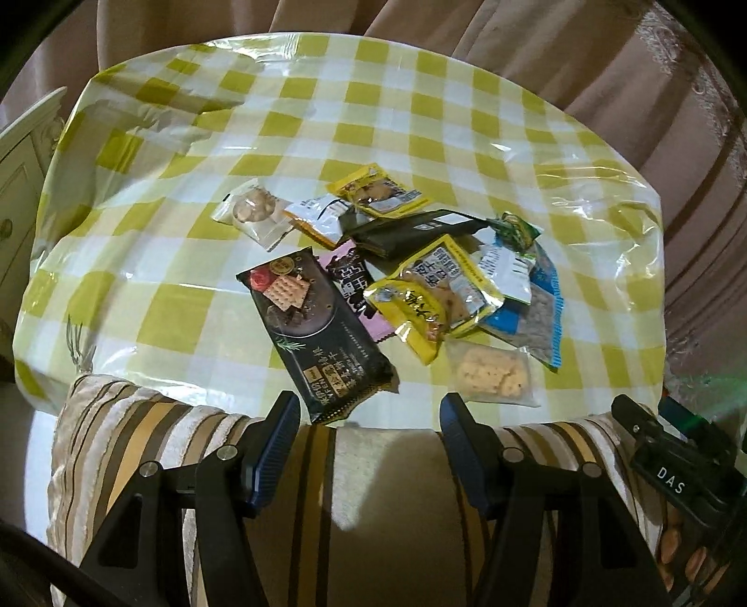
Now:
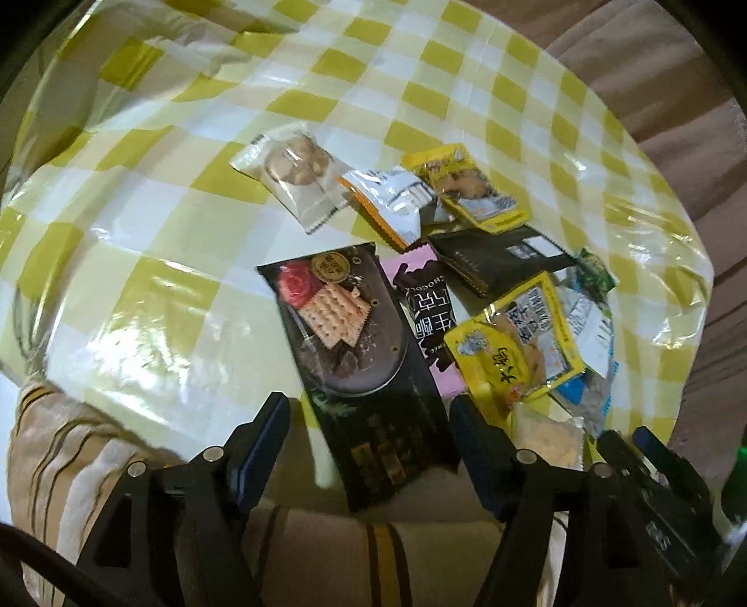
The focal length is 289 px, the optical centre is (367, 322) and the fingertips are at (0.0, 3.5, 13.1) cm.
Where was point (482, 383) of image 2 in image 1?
[404, 321]
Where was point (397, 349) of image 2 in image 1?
[330, 306]
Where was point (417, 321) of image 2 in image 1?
[342, 286]
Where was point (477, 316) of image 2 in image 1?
[390, 275]
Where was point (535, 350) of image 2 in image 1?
[447, 291]
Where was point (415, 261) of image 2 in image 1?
[342, 252]
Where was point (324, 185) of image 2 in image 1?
[274, 218]
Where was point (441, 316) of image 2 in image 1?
[359, 280]
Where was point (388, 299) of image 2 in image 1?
[321, 278]
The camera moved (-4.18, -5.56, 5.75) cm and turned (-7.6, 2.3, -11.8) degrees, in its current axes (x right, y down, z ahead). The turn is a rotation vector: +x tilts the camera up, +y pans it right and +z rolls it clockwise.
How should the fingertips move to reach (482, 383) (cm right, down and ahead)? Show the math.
Match in image 1: (404, 321)
Lens distortion: small
Corrected for the turn = (404, 321) rotated by (7.6, -2.3, 11.8) degrees = (396, 289)
Shift in y = 289 - 383 = -94 px
Pixels from centre = 289 - 322 = -33 px
Depth = (focal length * move down - pixels from centre * move ahead) / shift = (289 * (-5.56) - (-33) * 5.75) / (-94) = (-1606.84 - (-189.75)) / (-94) = -1417.09 / (-94) = 15.1 cm
Right of the camera: about 6.5 cm
Down from the camera: about 3.4 cm
Offset = (right, down, depth) - fingertips = (6.5, 3.4, 15.1) - (0.0, 3.5, 13.1) = (6.5, -0.1, 2.0) cm
Would closing now pinch that exact spot? no
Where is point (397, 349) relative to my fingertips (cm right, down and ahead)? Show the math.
Match in image 1: (330, 306)
Lens distortion: small
Corrected for the turn = (330, 306) rotated by (7.6, -2.3, 11.8) degrees = (326, 258)
Shift in y = 258 - 349 = -91 px
Pixels from centre = 258 - 322 = -64 px
Depth = (focal length * move down - pixels from centre * move ahead) / shift = (289 * (-5.56) - (-64) * 5.75) / (-91) = (-1606.84 - (-368)) / (-91) = -1238.84 / (-91) = 13.6 cm
Right of the camera = (x - centre x) * depth / focal length = (397 - 367) * 13.6 / 289 = 1.4 cm
Down from the camera = (y - centre y) * depth / focal length = (349 - 322) * 13.6 / 289 = 1.3 cm
Offset = (right, down, depth) - fingertips = (1.4, 1.3, 13.6) - (0.0, 3.5, 13.1) = (1.4, -2.2, 0.5) cm
Would closing now pinch that exact spot? no
